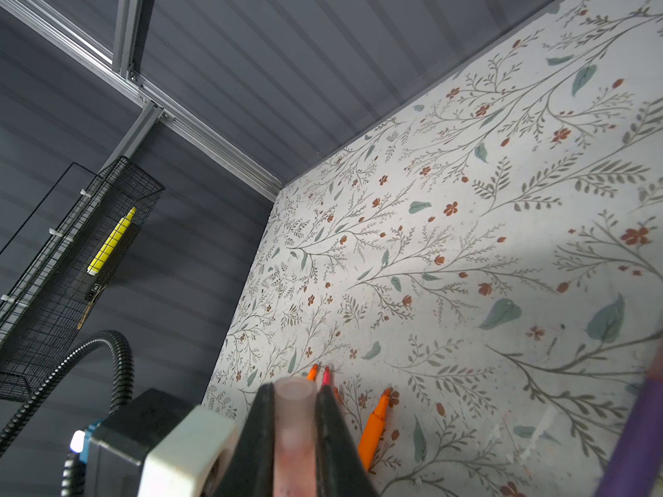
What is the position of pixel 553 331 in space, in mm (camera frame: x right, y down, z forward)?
(156, 55, 222)

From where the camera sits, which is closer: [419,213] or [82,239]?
[419,213]

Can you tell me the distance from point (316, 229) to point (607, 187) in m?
0.382

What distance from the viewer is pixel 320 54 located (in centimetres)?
49.7

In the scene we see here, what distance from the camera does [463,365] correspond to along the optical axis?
253 mm

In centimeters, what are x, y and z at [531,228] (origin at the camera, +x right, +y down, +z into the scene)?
(17.1, -1.6, 26.5)

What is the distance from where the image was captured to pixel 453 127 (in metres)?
0.391

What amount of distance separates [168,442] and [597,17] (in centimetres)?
48.2

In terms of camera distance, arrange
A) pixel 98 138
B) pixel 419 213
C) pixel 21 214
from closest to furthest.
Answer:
pixel 419 213 < pixel 21 214 < pixel 98 138

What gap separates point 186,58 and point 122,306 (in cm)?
50.9

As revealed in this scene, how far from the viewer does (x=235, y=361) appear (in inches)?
21.03

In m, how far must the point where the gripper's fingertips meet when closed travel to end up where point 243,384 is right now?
0.443

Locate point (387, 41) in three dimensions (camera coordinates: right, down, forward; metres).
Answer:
(0.089, -0.317, 0.464)

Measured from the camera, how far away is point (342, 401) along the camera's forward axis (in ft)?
1.050

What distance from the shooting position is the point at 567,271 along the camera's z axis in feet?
0.764

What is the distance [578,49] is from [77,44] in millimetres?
870

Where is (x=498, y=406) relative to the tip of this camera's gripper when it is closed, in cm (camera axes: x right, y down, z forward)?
(13.4, 6.0, 13.0)

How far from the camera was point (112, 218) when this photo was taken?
535 mm

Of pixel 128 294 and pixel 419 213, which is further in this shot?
pixel 128 294

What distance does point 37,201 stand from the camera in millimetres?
465

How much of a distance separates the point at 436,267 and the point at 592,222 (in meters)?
0.121

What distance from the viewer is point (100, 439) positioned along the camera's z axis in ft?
0.293

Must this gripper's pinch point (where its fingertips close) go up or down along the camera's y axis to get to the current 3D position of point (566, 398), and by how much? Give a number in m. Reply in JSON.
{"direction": "down", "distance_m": 0.042}

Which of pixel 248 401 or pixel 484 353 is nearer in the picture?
pixel 484 353

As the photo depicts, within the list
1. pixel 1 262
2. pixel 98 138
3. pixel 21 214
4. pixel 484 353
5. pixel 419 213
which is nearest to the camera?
pixel 484 353

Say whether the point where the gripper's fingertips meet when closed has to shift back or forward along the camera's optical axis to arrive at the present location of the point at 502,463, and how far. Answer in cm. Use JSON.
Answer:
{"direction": "forward", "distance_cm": 11.4}

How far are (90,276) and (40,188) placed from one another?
25.1 centimetres
